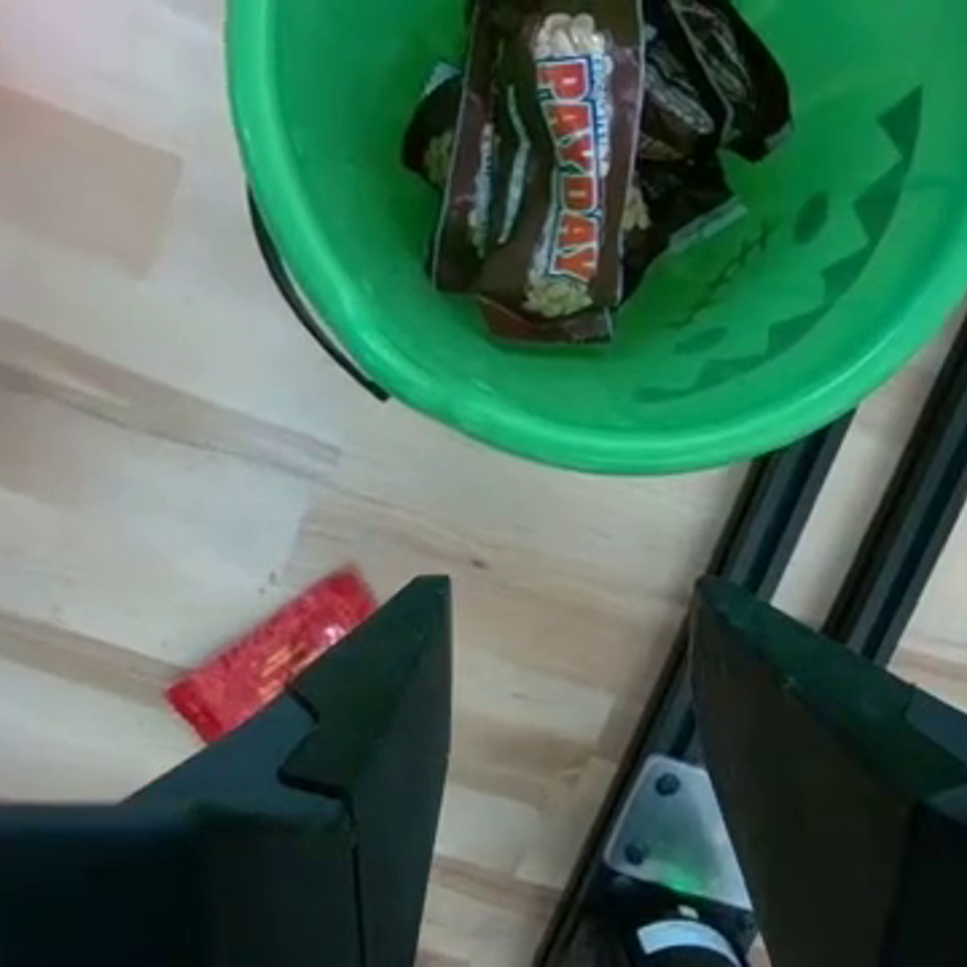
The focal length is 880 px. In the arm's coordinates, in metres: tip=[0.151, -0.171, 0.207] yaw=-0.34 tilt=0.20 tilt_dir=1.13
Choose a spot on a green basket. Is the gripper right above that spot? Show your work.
Green basket: pixel (777, 318)
Spot straight below the gripper: (526, 433)
Error right in the image: about 0.062 m
Error up in the image: about 0.040 m
Image right, in the arm's axes = (cos(yaw), sin(yaw)) = (cos(-0.34), sin(-0.34)) = (0.943, -0.333)
Image up, in the arm's axes = (-sin(yaw), cos(yaw)) = (0.333, 0.943)
Move = error right * image right + error up * image up = 0.062 * (0.943, -0.333) + 0.040 * (0.333, 0.943) = (0.072, 0.017) m
Goal = tip + move = (0.151, -0.171) + (0.072, 0.017) = (0.223, -0.154) m
Distance to move = sqrt(0.072^2 + 0.017^2) = 0.074 m
Lined up (within 0.02 m)? 0.074 >= 0.02, so no
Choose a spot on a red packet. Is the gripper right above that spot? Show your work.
Red packet: pixel (224, 694)
Spot straight below the gripper: (526, 433)
Error right in the image: about -0.112 m
Error up in the image: about -0.097 m
Image right, in the arm's axes = (cos(yaw), sin(yaw)) = (cos(-0.34), sin(-0.34)) = (0.943, -0.333)
Image up, in the arm's axes = (-sin(yaw), cos(yaw)) = (0.333, 0.943)
Move = error right * image right + error up * image up = -0.112 * (0.943, -0.333) + (-0.097) * (0.333, 0.943) = (-0.138, -0.054) m
Goal = tip + move = (0.151, -0.171) + (-0.138, -0.054) = (0.013, -0.225) m
Distance to move = sqrt((-0.138)^2 + (-0.054)^2) = 0.148 m
Lined up (within 0.02 m)? 0.148 >= 0.02, so no
